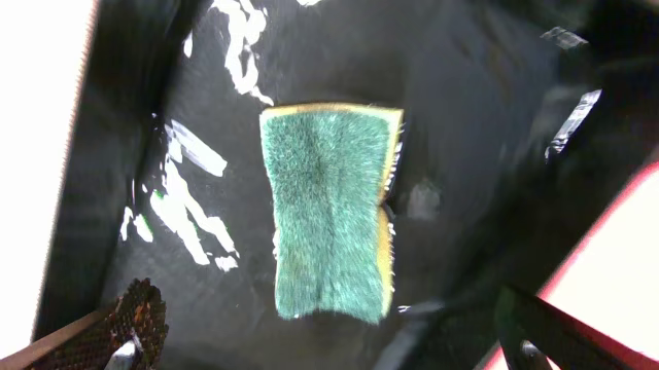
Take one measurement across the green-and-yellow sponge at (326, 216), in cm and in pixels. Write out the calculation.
Physical size ≈ 9.0 cm
Opposite edges: (322, 310), (332, 103)
Apparent size = √((332 - 322)² + (310 - 103)²) = 207 px
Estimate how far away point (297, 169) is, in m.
0.131
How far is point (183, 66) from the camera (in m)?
0.147
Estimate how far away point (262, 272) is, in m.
0.178
